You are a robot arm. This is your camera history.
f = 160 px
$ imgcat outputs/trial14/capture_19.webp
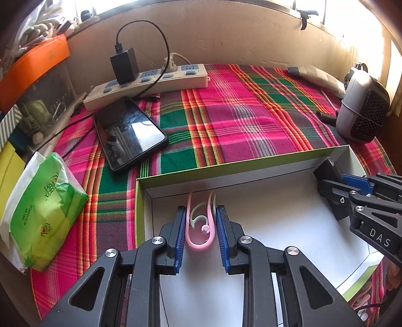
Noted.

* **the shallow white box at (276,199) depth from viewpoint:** 13.2 cm
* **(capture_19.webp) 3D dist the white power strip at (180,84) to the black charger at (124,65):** 11.4 cm
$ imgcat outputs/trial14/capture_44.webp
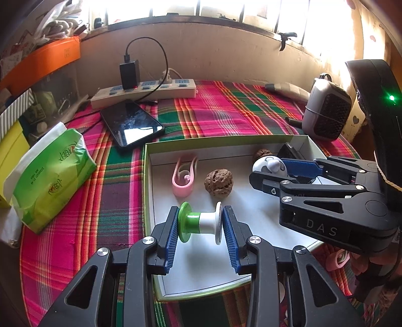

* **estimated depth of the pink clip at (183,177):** 15.9 cm
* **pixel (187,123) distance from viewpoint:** 24.7 cm
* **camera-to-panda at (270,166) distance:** 15.0 cm
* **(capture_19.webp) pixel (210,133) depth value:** 18.0 cm
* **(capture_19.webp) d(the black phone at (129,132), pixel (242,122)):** 14.6 cm
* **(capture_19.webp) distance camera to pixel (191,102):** 21.9 cm
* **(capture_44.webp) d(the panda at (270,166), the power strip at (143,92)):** 29.2 cm
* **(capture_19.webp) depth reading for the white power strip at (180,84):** 23.9 cm
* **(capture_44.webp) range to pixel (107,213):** 13.8 cm
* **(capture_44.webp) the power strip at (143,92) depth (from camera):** 28.8 cm
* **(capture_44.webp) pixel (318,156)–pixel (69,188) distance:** 33.9 cm
